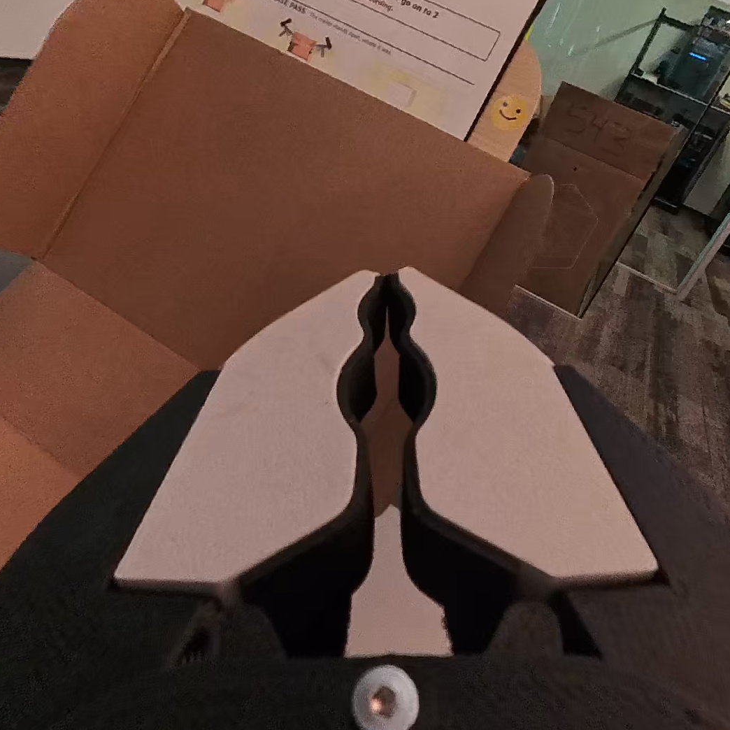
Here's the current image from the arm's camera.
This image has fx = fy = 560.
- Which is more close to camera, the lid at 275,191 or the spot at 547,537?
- The spot at 547,537 is nearer the lens.
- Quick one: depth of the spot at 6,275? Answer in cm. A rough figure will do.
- It's about 52 cm away.
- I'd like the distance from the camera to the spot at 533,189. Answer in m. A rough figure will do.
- Its depth is about 0.33 m.
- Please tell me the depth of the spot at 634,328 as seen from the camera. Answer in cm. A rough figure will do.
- It's about 290 cm away.
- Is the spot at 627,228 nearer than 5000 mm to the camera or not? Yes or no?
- yes
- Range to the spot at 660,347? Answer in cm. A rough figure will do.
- 280 cm, roughly.
